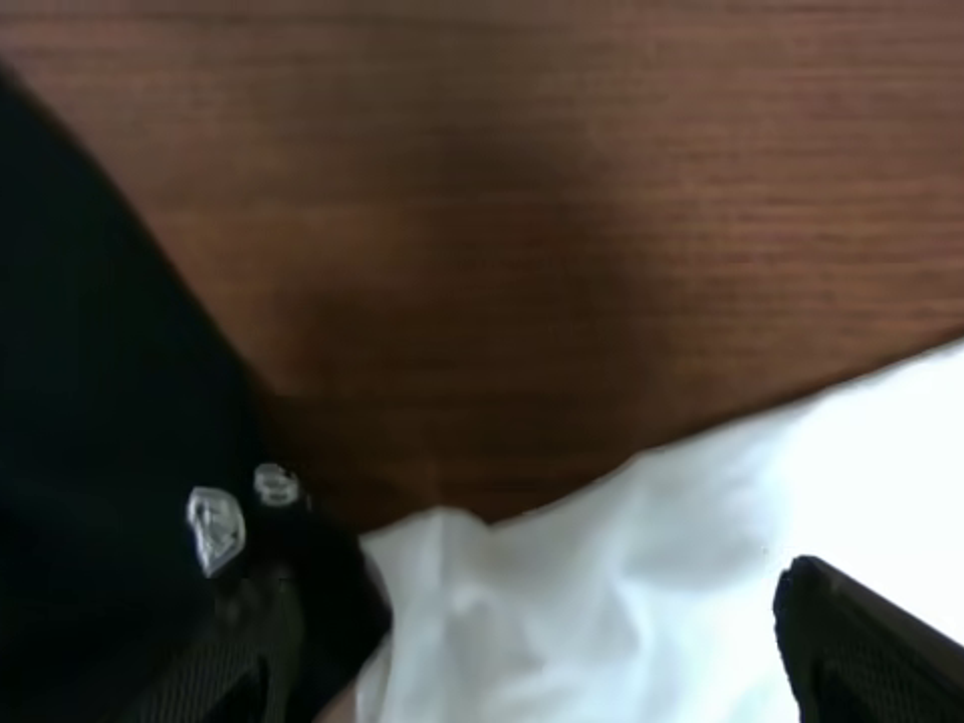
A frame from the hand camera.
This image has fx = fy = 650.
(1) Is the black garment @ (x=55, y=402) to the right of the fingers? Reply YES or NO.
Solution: NO.
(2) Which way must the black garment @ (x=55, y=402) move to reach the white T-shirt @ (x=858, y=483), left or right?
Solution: Right.
